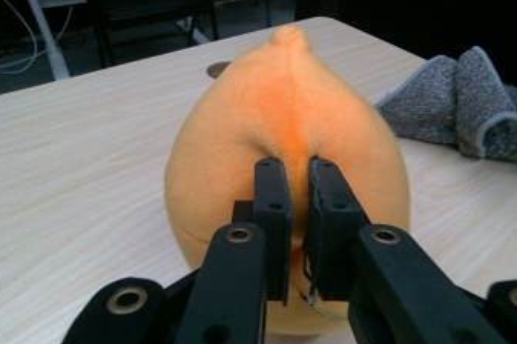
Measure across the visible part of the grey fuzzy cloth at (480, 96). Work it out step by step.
True span ≈ 8.1 cm
Edges: (464, 154), (490, 63)
Apparent span = sqrt((490 - 464)^2 + (154 - 63)^2) = 95 px
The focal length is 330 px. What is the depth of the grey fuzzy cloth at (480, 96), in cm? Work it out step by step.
Distance from the camera = focal length * true span / apparent span = 330 * 8.1 / 95 = 28.1 cm
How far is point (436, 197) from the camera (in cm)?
27.4
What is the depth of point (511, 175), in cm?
29.7
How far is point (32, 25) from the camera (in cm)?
174.2
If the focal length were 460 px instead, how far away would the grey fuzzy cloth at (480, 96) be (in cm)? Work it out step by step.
Distance from the camera = focal length * true span / apparent span = 460 * 8.1 / 95 = 39.2 cm
